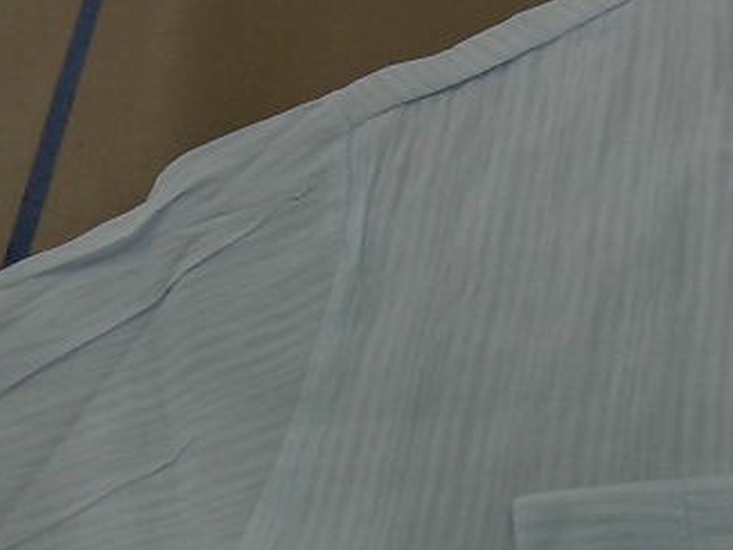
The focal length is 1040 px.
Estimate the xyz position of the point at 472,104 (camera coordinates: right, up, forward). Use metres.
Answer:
(0.036, 0.058, 0.355)

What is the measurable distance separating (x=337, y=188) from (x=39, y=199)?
0.389 ft

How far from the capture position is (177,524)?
330mm

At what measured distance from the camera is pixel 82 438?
354 mm

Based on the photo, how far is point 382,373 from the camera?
0.33 metres

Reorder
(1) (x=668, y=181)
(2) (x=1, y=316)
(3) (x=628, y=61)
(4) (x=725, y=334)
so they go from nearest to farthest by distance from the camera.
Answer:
(4) (x=725, y=334)
(1) (x=668, y=181)
(3) (x=628, y=61)
(2) (x=1, y=316)

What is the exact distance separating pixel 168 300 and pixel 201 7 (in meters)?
0.12

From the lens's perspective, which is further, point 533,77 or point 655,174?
point 533,77

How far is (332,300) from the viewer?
1.124ft

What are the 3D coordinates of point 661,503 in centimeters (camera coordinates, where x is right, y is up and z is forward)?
(8.2, -6.4, 28.1)

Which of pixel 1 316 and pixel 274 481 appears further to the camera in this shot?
pixel 1 316

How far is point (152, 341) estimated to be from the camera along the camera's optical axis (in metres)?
0.36

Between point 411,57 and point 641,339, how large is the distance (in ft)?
0.44

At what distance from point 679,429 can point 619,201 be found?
7.6 centimetres

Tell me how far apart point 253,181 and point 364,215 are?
0.04 metres

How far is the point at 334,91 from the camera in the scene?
0.38 meters

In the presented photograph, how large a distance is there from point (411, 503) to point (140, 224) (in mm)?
143

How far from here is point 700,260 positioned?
1.002ft

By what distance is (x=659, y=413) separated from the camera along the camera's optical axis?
29.2cm

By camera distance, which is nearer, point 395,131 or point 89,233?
point 395,131

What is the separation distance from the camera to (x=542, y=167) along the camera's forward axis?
336mm

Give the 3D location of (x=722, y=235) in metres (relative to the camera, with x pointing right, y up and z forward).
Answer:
(0.107, 0.012, 0.306)

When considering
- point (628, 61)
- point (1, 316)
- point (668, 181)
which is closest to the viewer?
point (668, 181)
